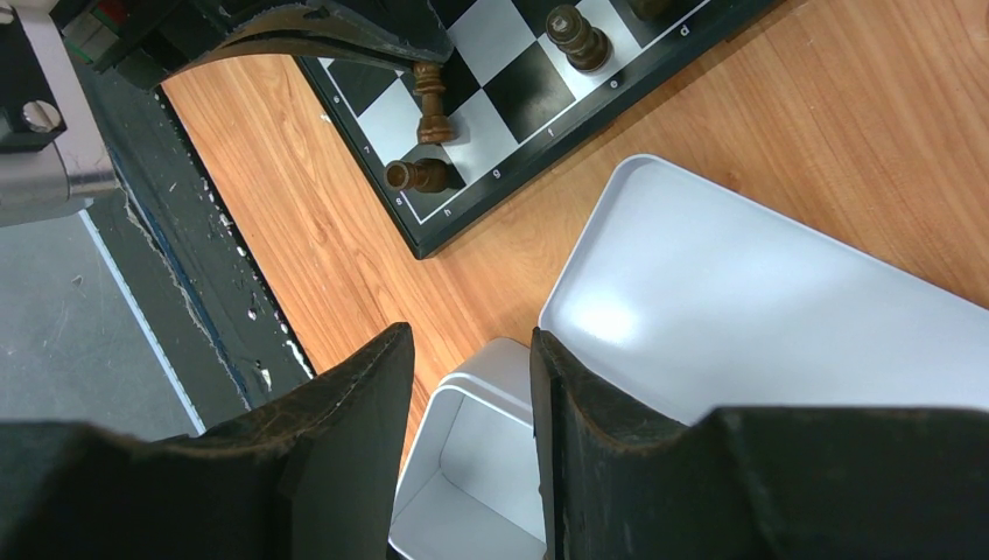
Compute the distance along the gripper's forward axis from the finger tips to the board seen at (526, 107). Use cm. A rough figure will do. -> Projected onto the approach axis, the distance from the fingertips to the board seen at (526, 107) comes to 12cm.
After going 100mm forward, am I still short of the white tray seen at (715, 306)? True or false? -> false
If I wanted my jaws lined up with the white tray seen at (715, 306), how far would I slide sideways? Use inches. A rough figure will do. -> In the left-right direction, the white tray seen at (715, 306) is displaced from the claw by 4in to the right.
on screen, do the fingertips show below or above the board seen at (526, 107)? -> The fingertips appear below the board seen at (526, 107) in the image.
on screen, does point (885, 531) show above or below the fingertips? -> Point (885, 531) appears below the fingertips in the image.
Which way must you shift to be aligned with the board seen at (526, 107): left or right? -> The side of the gripper that the board seen at (526, 107) is on is the right.
